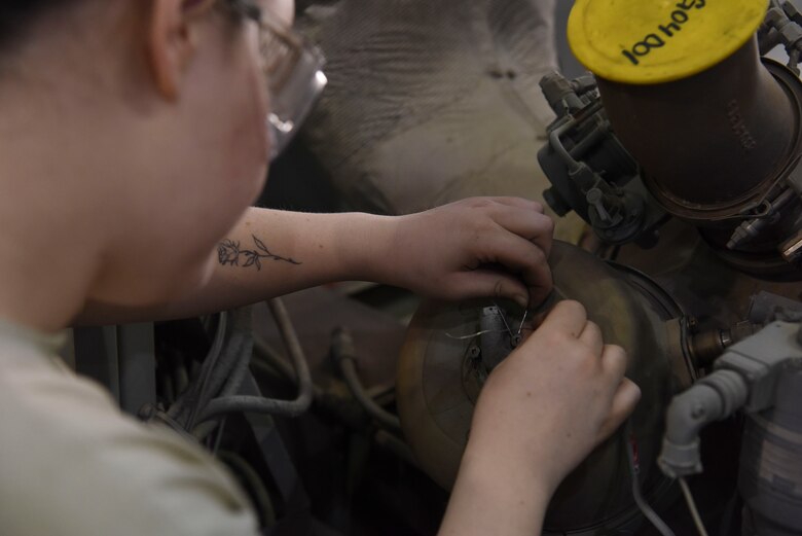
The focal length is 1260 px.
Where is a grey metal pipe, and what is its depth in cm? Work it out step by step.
Location: (696, 418)
Opposite edges: (662, 470), (732, 370)
Size in the image = √((732 − 662)² + (470 − 370)²) = 122 px
Actual size ≈ 9.2 cm
Distance from the camera = focal length × actual size ÷ size in the image = 1260 × 9.2 ÷ 122 = 95.0 cm
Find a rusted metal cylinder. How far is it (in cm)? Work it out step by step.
Location: (707, 134)
Opposite edges: (621, 140), (796, 128)
Size in the image = √((796 − 621)² + (140 − 128)²) = 175 px
Actual size ≈ 14.9 cm
Distance from the camera = focal length × actual size ÷ size in the image = 1260 × 14.9 ÷ 175 = 107.3 cm
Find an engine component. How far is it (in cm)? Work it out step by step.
Location: (493, 335)
Opposite edges: (398, 372), (686, 385)
Size in the image = √((686 − 398)² + (385 − 372)²) = 288 px
Actual size ≈ 26.4 cm
Distance from the camera = focal length × actual size ÷ size in the image = 1260 × 26.4 ÷ 288 = 115.5 cm
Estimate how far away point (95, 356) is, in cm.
122.3
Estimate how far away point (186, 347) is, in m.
1.452
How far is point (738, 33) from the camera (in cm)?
99.9
